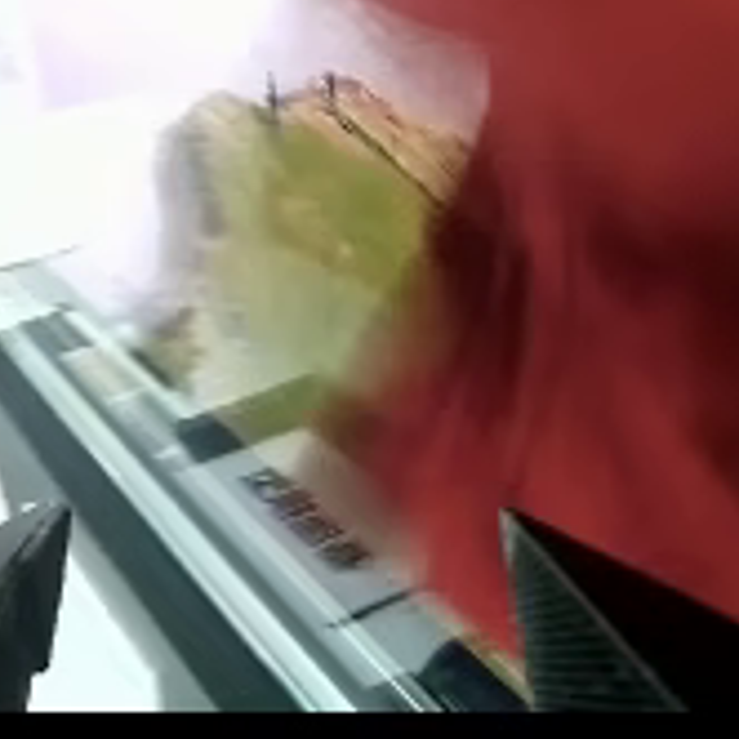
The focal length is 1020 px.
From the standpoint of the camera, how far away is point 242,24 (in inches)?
11.52

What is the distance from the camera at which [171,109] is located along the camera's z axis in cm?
35.1

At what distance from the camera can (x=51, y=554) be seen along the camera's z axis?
0.492 ft

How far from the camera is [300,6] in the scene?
10.45 inches

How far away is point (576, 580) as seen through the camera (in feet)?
0.455
